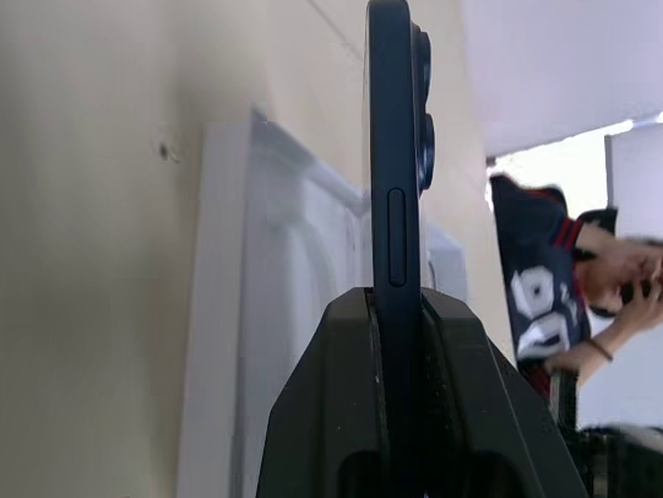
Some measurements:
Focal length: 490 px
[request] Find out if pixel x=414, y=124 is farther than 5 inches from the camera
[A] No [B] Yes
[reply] A
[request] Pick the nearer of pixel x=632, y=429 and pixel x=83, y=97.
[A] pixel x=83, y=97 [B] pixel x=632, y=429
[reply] A
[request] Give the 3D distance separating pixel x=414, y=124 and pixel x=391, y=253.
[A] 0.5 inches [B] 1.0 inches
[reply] B
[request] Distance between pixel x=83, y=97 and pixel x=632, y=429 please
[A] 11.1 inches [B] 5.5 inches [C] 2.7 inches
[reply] A
